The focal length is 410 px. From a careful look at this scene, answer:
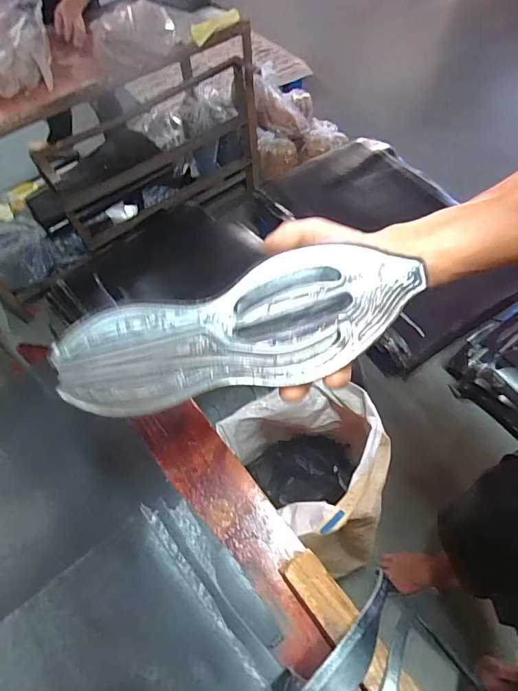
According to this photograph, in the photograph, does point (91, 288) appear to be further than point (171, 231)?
No

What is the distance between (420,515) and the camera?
118.8 centimetres

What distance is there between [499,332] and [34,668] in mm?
1357

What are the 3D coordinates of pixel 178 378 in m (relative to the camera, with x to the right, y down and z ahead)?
(-0.061, 0.025, 0.316)

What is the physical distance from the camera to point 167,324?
315 millimetres

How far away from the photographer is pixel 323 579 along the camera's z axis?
14.62 inches

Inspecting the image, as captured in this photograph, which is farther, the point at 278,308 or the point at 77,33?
the point at 77,33

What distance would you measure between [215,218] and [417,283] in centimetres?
153.7

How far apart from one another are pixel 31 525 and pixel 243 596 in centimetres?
22.6

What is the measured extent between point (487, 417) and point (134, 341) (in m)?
1.328

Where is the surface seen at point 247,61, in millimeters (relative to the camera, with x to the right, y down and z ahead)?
(-40, -1015, 1480)

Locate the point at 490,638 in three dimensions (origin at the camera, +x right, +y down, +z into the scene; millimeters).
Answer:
(546, 693, 979)

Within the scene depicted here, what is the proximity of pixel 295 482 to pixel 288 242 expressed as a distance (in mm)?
840

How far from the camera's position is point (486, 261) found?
358 mm

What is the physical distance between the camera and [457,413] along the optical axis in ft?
4.403

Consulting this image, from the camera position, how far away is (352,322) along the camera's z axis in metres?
0.331

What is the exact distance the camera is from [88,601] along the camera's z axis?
1.251 ft

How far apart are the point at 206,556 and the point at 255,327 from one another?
0.776ft

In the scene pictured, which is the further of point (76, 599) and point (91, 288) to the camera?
point (91, 288)

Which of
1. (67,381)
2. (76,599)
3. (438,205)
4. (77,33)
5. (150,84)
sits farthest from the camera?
(150,84)

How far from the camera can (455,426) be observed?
131.4cm

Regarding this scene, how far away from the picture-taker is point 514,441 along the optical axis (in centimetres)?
126.3

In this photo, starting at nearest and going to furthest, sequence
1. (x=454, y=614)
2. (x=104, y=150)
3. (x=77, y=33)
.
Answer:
(x=454, y=614) < (x=77, y=33) < (x=104, y=150)
